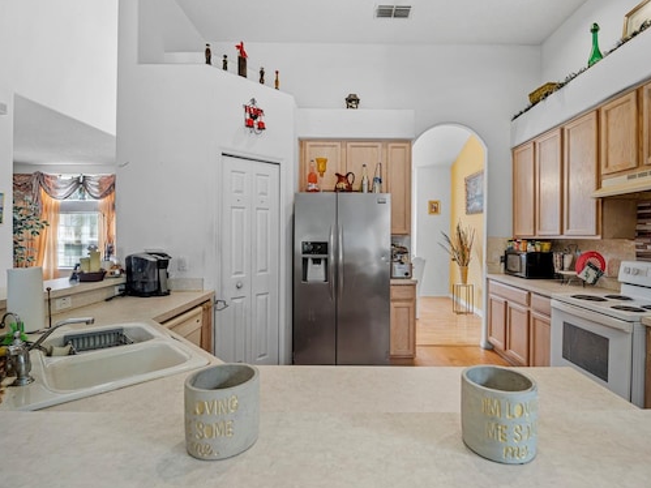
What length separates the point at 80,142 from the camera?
477 centimetres

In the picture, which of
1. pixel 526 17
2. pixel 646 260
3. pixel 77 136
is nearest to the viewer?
pixel 646 260

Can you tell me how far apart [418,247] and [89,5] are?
5.76m

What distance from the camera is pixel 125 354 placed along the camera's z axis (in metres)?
1.52

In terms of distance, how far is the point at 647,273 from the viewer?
2340 millimetres

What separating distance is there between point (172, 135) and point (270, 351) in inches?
82.7

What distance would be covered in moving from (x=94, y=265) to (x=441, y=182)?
598 cm

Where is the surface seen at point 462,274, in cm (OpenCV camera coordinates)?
(236, 52, 598)

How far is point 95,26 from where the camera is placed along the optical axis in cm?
328

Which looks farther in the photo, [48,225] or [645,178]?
[48,225]

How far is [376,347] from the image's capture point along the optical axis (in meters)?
3.41

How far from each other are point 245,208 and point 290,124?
3.06ft

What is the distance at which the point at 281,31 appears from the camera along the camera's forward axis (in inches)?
155

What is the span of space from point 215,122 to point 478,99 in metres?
3.00

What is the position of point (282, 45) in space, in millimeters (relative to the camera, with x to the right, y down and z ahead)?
(-490, -2336, 4161)

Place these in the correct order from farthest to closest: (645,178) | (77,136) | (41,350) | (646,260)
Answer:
(77,136) → (646,260) → (645,178) → (41,350)

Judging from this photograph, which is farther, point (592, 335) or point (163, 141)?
point (163, 141)

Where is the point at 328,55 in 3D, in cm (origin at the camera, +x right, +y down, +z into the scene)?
(4, -222, 414)

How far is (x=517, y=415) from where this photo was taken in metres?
0.46

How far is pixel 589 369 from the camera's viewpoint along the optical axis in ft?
7.34

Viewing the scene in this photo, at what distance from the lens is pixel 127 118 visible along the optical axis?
299 cm

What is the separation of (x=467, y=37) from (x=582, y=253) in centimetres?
266

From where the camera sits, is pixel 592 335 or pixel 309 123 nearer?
pixel 592 335
